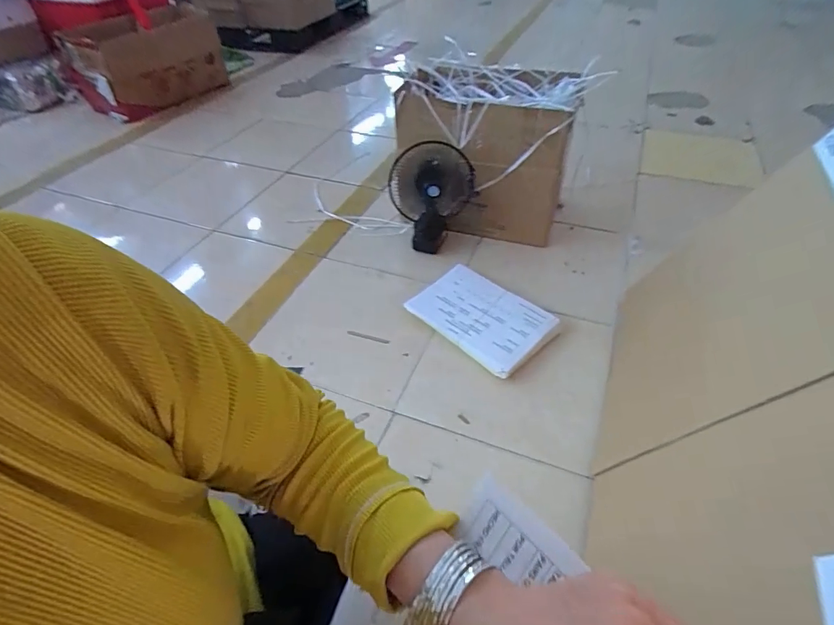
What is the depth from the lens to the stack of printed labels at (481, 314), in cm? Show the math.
Opposite edges: (437, 279), (535, 353)
Actual span parallel to the image plane ≈ 29.0 cm
Span in the image = sqrt((535 - 437)^2 + (353 - 279)^2) = 123 px
Focal length ≈ 450 px
Depth = focal length * actual span / span in the image = 450 * 29.0 / 123 = 106.1 cm
